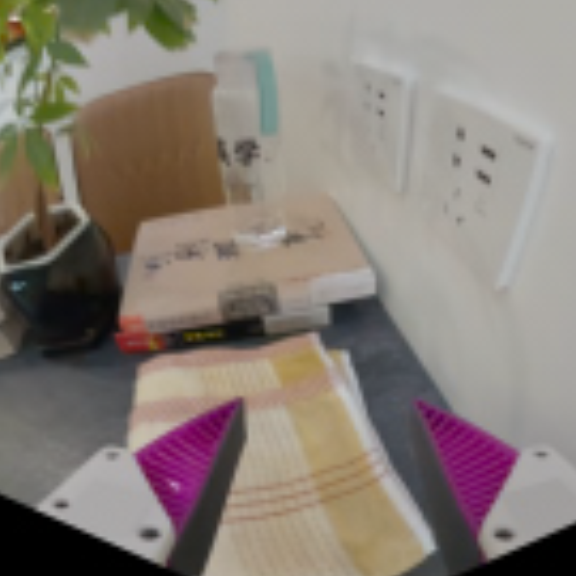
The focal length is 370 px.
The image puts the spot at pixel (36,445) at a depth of 0.26 meters.
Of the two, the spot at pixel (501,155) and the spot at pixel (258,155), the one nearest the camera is the spot at pixel (501,155).
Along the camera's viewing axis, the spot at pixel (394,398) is 0.29 meters out.
